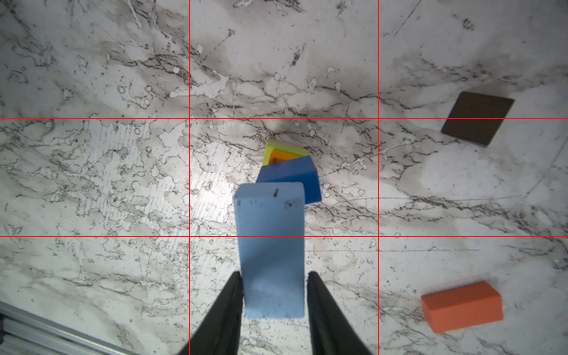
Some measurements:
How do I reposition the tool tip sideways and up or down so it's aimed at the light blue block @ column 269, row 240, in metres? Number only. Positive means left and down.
(0.001, -0.027)
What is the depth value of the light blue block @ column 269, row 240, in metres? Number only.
0.082
